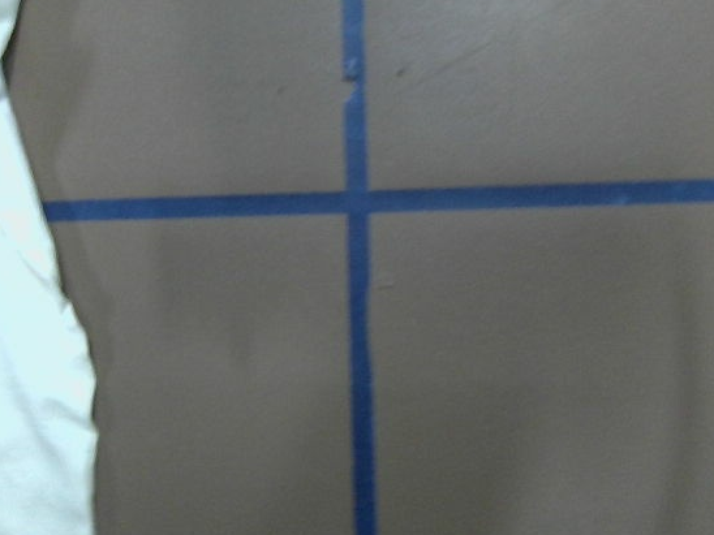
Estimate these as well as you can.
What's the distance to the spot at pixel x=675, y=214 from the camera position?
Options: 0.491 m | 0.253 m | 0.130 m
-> 0.253 m
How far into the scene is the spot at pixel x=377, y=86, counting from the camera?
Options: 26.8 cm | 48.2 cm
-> 26.8 cm
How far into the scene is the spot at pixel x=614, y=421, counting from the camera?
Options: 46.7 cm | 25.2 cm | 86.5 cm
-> 25.2 cm
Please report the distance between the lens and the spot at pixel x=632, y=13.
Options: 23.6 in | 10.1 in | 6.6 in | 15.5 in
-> 10.1 in
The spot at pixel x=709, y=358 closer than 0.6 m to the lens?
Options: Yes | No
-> Yes
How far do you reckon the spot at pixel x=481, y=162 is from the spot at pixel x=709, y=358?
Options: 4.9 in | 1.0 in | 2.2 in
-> 4.9 in
